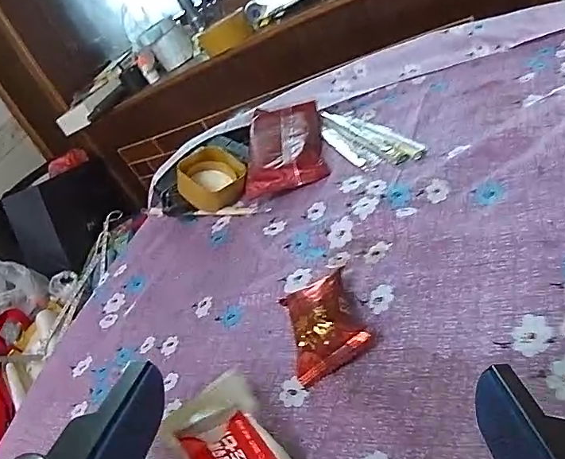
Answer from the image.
Is pixel column 18, row 308 nearer to the point the photo was taken from than pixel column 147, row 299? (Y/N) N
Is pixel column 13, row 319 nearer to the point the photo was taken from than pixel column 242, row 172? (Y/N) N
Is pixel column 87, row 182 nearer to the point the photo was taken from than pixel column 400, row 150? (Y/N) N
How distant is pixel column 18, row 308 from pixel column 242, row 172? 91.1 cm
Give me the depth of pixel column 87, row 399. 39.2 cm
